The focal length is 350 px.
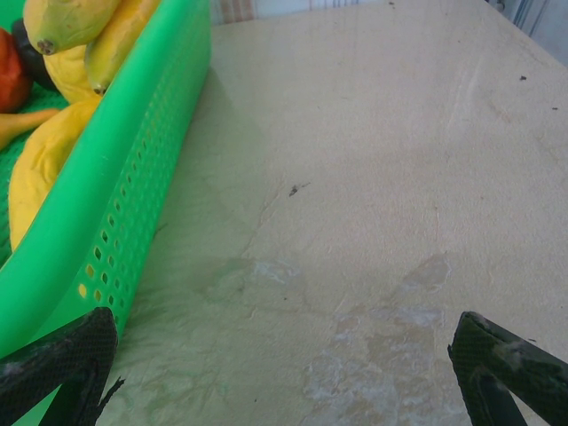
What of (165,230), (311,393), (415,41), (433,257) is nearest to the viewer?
(311,393)

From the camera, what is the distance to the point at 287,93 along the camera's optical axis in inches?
10.99

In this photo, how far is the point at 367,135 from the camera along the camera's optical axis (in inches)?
9.41

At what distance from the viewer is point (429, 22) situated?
13.34 inches

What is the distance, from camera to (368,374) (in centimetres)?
14.4

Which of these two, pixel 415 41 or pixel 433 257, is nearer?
pixel 433 257

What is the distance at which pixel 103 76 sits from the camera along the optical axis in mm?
170

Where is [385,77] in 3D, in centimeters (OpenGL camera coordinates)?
(8.4, 10.8, -28.2)

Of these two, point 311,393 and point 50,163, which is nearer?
point 311,393

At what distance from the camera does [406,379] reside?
142 mm

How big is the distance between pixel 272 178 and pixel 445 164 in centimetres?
10.7

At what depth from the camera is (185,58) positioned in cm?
21.8

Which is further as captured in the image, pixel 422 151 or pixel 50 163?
pixel 422 151

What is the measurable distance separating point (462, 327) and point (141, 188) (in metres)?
0.143

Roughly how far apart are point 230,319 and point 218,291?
17 millimetres

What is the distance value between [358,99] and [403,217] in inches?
4.55

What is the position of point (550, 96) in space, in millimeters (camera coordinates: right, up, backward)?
(192, 82, -247)

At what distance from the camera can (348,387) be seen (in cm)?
14.2

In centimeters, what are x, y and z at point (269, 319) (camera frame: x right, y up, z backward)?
(-0.6, -5.1, -16.3)

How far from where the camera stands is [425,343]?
5.90 inches

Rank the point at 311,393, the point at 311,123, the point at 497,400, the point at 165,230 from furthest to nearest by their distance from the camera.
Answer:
the point at 311,123 > the point at 165,230 > the point at 311,393 > the point at 497,400

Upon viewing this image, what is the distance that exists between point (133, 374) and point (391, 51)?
311 mm

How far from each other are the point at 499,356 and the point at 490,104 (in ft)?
0.761
